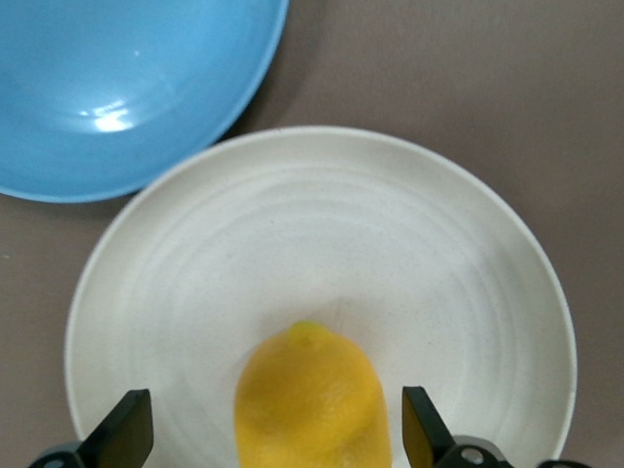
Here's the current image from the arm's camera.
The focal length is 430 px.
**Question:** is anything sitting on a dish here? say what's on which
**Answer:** The lemon is on the off-white plate.

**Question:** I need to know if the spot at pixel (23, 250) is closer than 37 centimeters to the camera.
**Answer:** Yes

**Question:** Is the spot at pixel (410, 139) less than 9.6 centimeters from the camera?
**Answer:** No

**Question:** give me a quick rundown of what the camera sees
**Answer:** A yellow lemon sits on a round off-white plate, with the dark gripper fingers on either side of it at the bottom of the frame. Part of a shiny blue dish shows at the top left, and the surface underneath is plain brownish grey.

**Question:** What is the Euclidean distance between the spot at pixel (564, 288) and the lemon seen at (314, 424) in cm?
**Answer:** 14.5

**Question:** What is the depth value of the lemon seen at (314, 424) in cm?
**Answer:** 14.5

